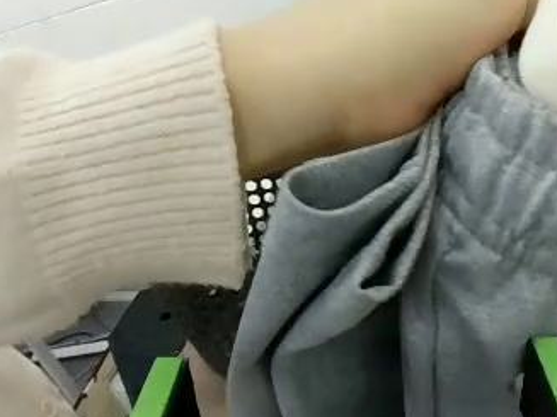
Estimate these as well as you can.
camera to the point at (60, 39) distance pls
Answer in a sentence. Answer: That's 6.5 ft.
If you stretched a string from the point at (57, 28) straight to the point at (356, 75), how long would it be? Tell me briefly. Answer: Estimated: 6.7 ft.
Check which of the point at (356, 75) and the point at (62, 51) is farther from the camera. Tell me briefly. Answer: The point at (62, 51), by depth.
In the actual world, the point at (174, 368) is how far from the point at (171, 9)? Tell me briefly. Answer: Around 6.1 ft, point to point.
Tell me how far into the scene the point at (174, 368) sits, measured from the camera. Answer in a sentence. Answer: The camera is 0.4 ft from the point at (174, 368).
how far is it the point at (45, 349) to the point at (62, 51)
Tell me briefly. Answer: Around 3.5 ft.
